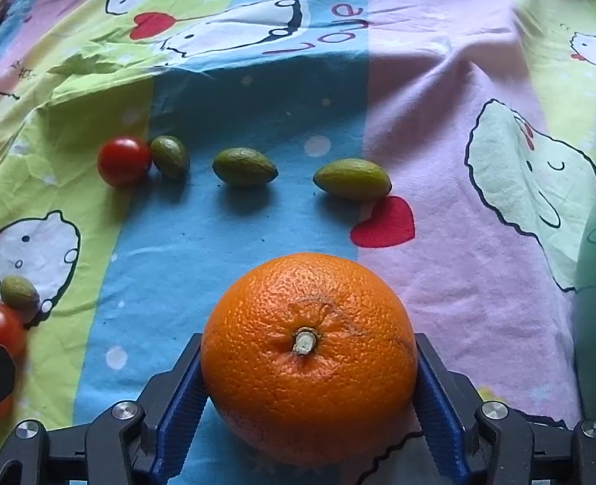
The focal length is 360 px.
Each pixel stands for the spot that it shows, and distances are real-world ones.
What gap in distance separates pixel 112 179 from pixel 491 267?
178 mm

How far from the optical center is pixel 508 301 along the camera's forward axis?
10.2cm

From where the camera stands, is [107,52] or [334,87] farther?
[107,52]

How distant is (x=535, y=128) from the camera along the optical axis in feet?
0.515

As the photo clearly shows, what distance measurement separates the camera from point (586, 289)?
0.325 feet

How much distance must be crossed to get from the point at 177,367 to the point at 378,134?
131 millimetres

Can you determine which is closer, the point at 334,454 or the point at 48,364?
the point at 334,454

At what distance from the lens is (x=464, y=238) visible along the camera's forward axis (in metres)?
0.122

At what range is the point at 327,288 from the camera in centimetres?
9.3

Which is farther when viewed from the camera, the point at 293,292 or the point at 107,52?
the point at 107,52

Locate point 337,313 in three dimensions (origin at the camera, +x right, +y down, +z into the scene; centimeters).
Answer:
(1.0, 1.8, 8.9)

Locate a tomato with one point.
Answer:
(124, 162)

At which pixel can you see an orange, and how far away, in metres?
(310, 361), 0.083 metres

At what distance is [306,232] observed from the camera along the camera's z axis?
0.155 metres

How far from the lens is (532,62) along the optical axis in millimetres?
185

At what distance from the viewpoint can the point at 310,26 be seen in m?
0.215

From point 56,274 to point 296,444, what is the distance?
15.8cm

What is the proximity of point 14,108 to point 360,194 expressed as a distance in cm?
29.1

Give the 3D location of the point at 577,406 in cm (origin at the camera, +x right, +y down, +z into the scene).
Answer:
(9.5, 5.7, 8.6)
